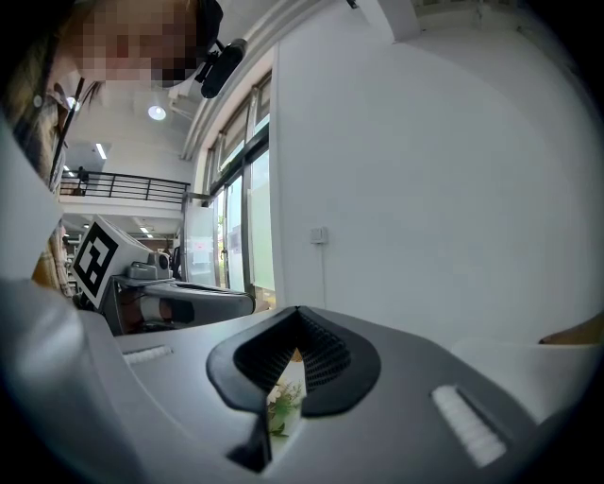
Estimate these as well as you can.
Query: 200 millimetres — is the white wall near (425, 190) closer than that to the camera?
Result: no
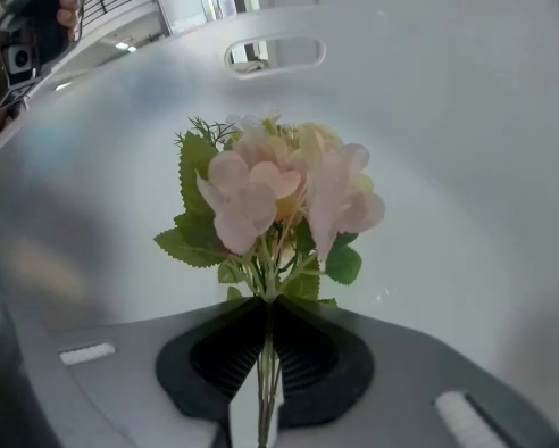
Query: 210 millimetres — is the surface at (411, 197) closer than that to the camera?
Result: no
